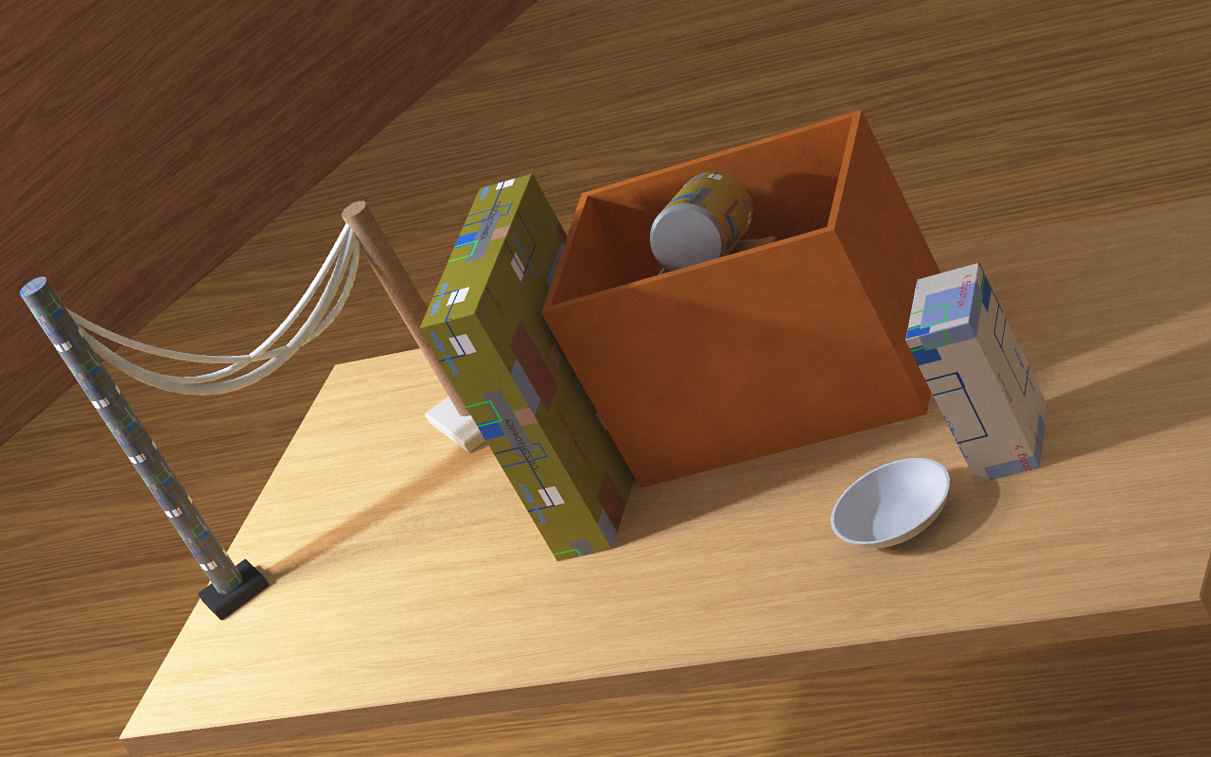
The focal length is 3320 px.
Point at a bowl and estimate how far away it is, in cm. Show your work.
Position in the image: (891, 503)
Edge pixels: (835, 532), (948, 475)
Span in the image = √((948 − 835)² + (532 − 475)²) = 127 px
Real span ≈ 11.3 cm
Distance = focal length × real span ÷ span in the image = 3320 × 11.3 ÷ 127 = 295.4 cm
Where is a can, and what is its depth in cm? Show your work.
Position in the image: (701, 221)
Edge pixels: (673, 199), (731, 251)
Span in the image = √((731 − 673)² + (251 − 199)²) = 78 px
Real span ≈ 7.2 cm
Distance = focal length × real span ÷ span in the image = 3320 × 7.2 ÷ 78 = 306.5 cm
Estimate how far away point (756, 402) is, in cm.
312.1
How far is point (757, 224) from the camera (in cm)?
323.3
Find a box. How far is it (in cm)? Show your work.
Position in the image: (526, 370)
Edge pixels: (472, 206), (570, 558)
Span in the image = √((570 − 472)² + (558 − 206)²) = 365 px
Real span ≈ 34.8 cm
Distance = focal length × real span ÷ span in the image = 3320 × 34.8 ÷ 365 = 316.5 cm
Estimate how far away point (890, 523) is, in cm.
297.3
